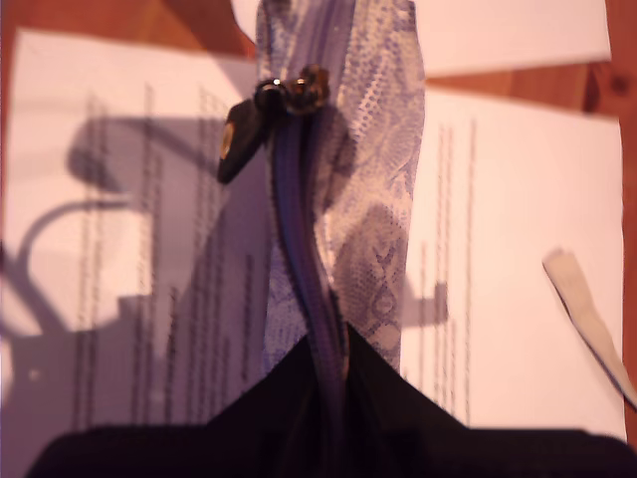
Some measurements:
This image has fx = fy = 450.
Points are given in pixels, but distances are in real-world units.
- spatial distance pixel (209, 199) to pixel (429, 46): 5.2 in.
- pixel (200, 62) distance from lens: 7.7 in.
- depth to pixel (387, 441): 2.8 in.
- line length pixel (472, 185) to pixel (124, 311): 6.7 in.
